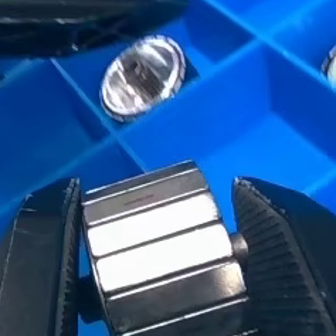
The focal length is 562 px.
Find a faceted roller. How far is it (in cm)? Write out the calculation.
Pixel: (163, 268)
Endpoints: (97, 293), (245, 256)
Apparent size = sqrt((245 - 97)^2 + (293 - 256)^2) = 153 px
True size: about 2.4 cm
Depth = focal length * true size / apparent size = 562 * 2.4 / 153 = 8.8 cm
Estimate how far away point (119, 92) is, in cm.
20.2
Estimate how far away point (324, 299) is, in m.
0.066
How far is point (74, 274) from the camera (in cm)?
8.0
